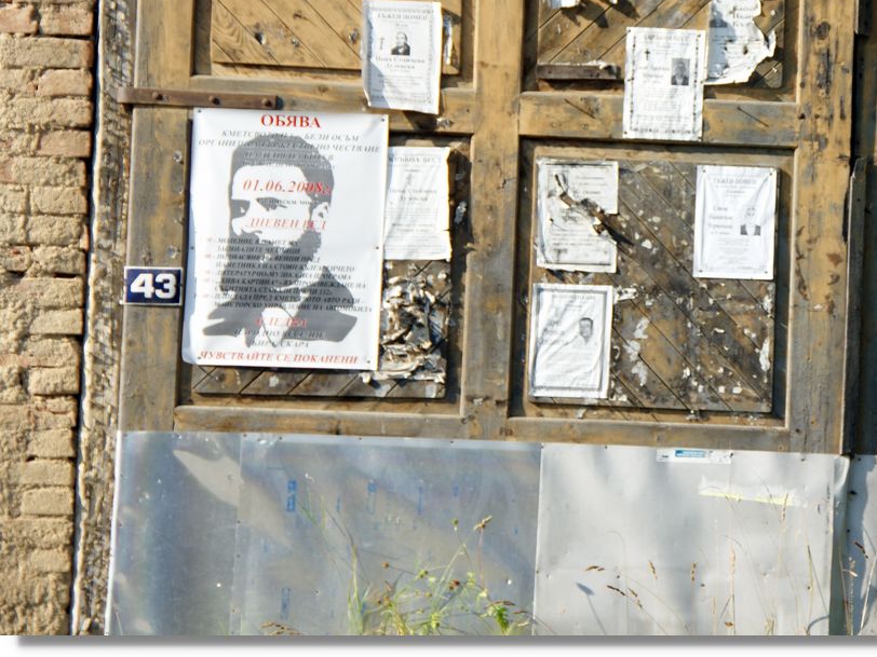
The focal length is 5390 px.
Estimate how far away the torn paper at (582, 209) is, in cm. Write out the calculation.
Endpoints: (577, 162), (577, 271)
Real span: about 29.1 cm
Apparent span = 271 - 162 = 109 px
Distance = focal length * real span / apparent span = 5390 * 29.1 / 109 = 1439.0 cm
